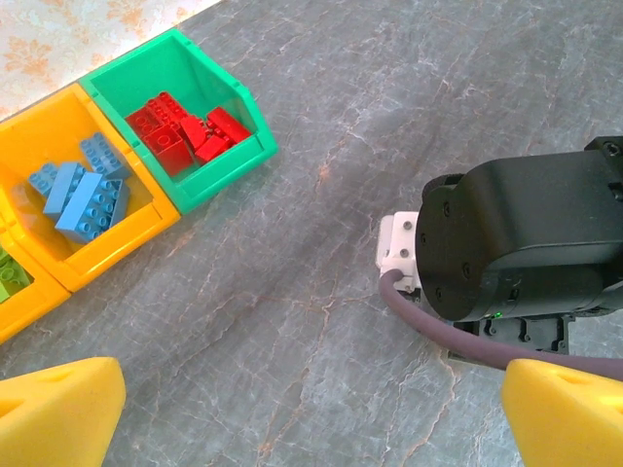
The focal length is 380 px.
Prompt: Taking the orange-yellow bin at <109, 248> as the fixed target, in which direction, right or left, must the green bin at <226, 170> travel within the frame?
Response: left

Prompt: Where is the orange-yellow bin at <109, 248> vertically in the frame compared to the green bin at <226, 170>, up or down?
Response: down

